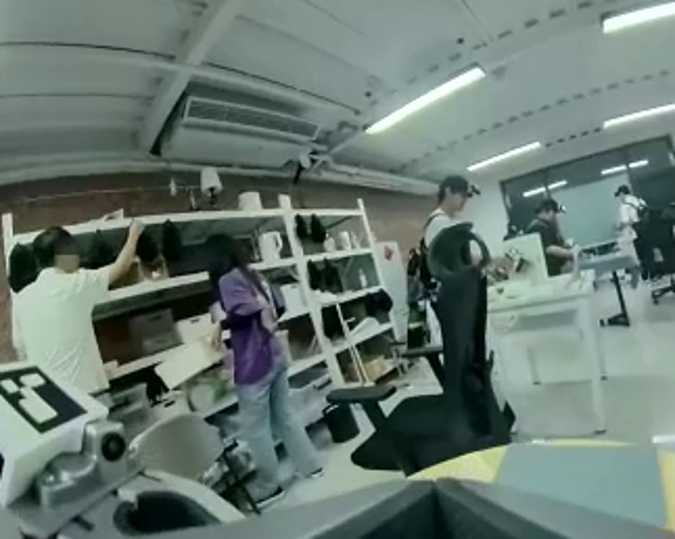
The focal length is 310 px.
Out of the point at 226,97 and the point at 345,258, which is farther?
the point at 345,258

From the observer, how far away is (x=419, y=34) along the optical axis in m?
2.346

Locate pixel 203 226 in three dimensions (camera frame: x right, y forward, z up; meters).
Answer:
(-1.061, 2.581, 0.348)

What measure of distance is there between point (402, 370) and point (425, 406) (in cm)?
213.8

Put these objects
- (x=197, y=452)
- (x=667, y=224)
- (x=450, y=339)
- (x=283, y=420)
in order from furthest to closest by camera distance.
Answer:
(x=667, y=224)
(x=283, y=420)
(x=197, y=452)
(x=450, y=339)

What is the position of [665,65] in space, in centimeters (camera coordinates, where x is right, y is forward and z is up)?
(368.3, 227.4, 282.4)

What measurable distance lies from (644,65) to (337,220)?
4.196 meters

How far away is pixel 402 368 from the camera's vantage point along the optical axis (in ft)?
10.951

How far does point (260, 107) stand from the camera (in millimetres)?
2859

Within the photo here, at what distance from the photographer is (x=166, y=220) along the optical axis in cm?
221.7

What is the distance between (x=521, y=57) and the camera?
8.644 feet

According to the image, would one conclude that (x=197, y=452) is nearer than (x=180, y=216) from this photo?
Yes

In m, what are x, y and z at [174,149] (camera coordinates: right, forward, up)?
(-1.458, 2.794, 1.061)

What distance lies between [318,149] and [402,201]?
1838 millimetres

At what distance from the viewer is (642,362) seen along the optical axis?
1.537m

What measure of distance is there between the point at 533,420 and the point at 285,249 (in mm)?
2489

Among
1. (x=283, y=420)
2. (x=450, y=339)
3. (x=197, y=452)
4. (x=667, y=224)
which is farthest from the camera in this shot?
(x=667, y=224)

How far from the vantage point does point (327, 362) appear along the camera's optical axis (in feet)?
9.250

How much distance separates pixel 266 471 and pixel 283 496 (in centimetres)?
22.1

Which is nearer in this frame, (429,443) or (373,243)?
(429,443)

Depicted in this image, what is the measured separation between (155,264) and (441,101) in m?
3.329

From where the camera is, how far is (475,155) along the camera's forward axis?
487.1 centimetres

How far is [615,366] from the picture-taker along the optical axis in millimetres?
1665
